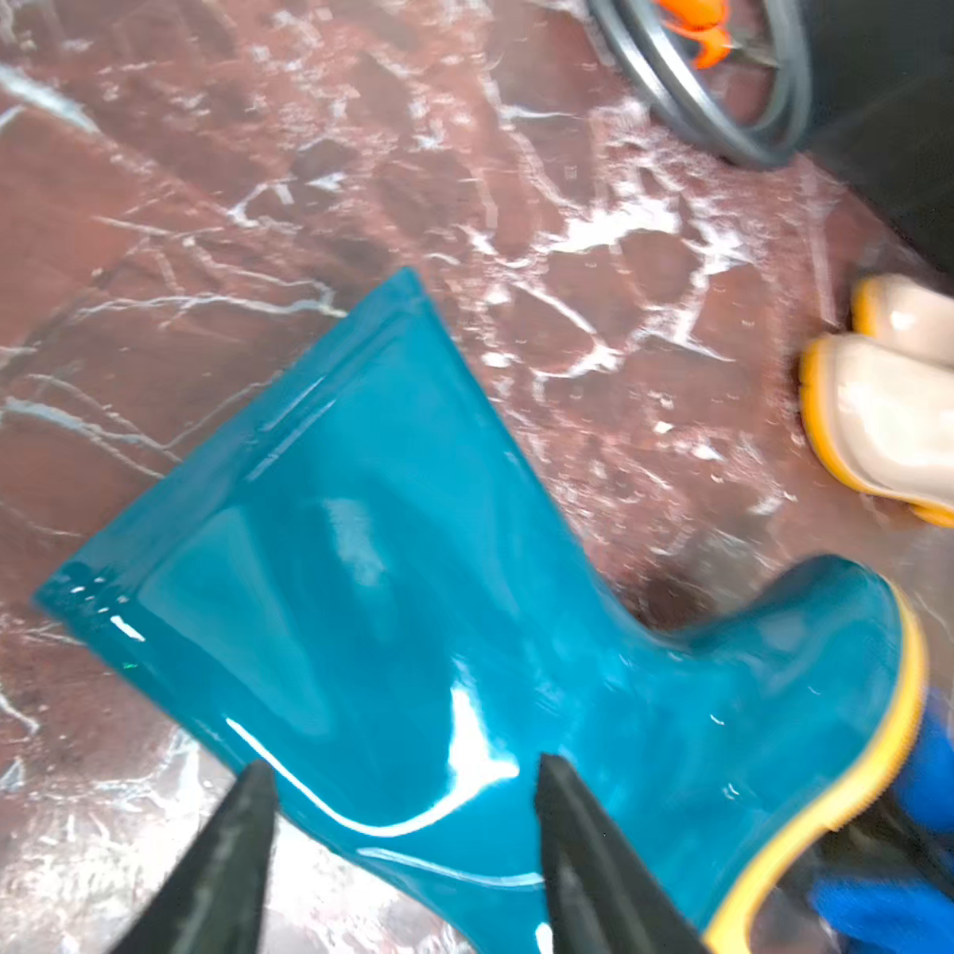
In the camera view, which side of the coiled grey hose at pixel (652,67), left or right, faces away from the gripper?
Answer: Right
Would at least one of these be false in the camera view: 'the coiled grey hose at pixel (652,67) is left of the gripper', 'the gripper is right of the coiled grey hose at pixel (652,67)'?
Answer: Yes
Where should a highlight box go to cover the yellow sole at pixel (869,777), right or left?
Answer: Right
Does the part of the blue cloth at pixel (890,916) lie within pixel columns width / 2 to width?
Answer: Yes
